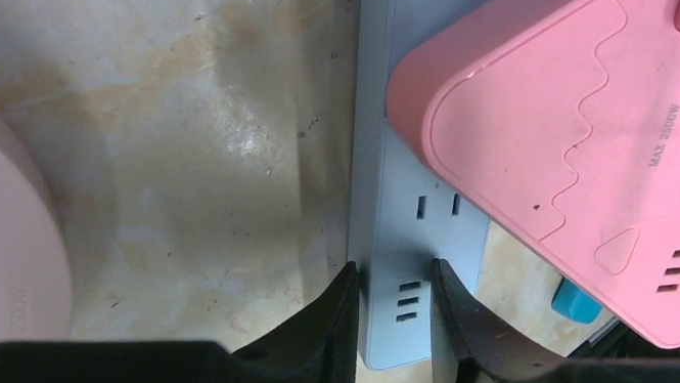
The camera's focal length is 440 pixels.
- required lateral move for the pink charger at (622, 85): right
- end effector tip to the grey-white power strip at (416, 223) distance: 23 mm
